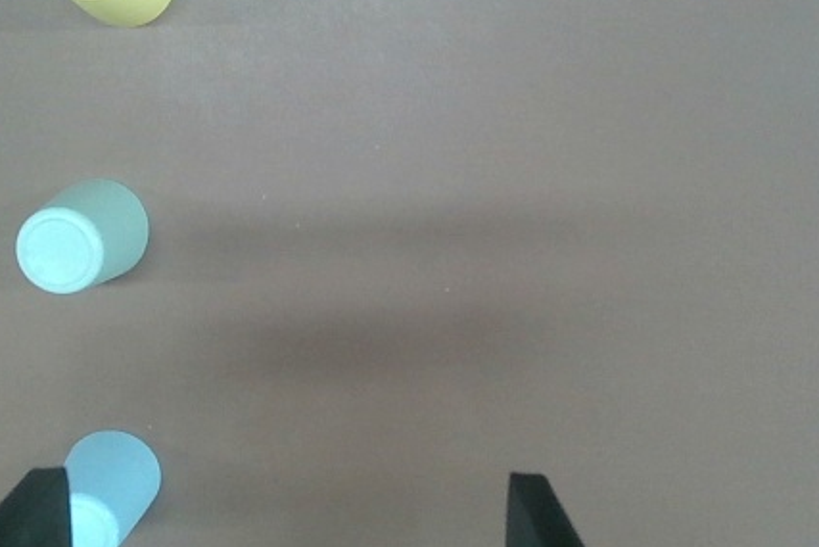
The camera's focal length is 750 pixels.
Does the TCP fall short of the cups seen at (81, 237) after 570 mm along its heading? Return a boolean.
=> False
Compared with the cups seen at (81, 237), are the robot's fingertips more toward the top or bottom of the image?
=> Bottom
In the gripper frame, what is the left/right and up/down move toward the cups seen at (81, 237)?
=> Left 154 mm, then up 13 mm
